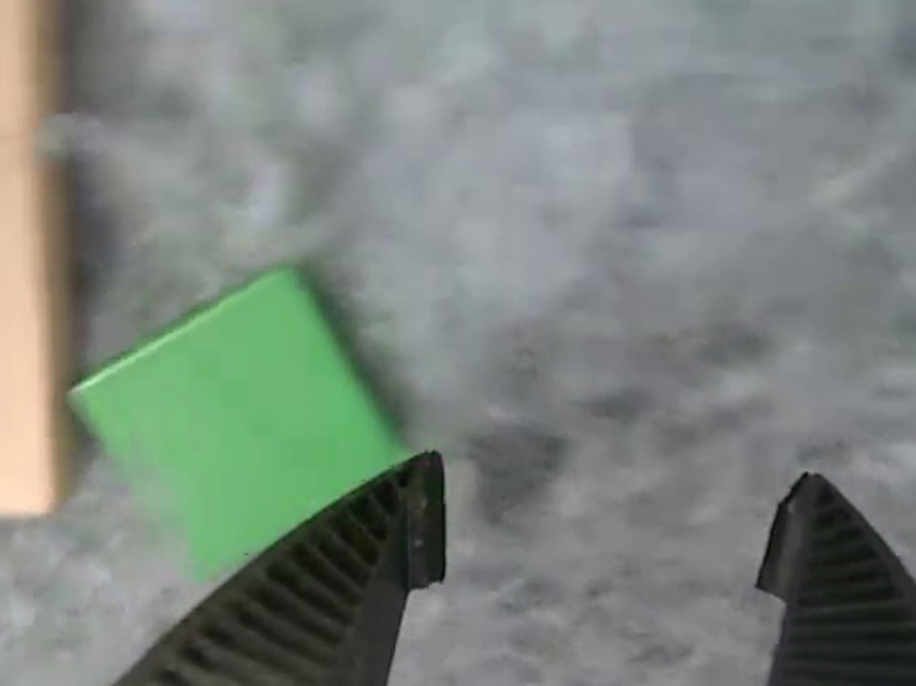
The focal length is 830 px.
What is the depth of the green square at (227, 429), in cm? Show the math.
Actual span: about 3.7 cm
Opposite edges: (134, 488), (346, 355)
Span in the image = sqrt((346 - 134)^2 + (488 - 355)^2) = 250 px
Distance = focal length * actual span / span in the image = 830 * 3.7 / 250 = 12.3 cm
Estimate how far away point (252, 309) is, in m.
0.12
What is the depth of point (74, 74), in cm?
11.9
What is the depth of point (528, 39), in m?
0.12
